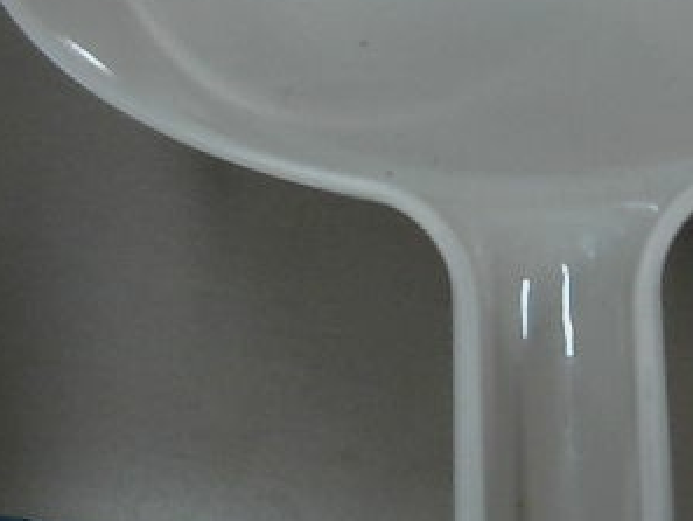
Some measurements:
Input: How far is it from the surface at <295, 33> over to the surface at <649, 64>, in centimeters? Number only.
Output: 7.7
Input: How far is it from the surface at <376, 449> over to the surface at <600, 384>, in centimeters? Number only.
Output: 10.4
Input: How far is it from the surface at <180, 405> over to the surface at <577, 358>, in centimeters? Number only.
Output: 12.8
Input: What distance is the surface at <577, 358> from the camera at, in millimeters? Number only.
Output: 158
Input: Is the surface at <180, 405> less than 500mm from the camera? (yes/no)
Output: Yes.
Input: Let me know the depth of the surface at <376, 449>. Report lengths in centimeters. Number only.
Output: 25.4
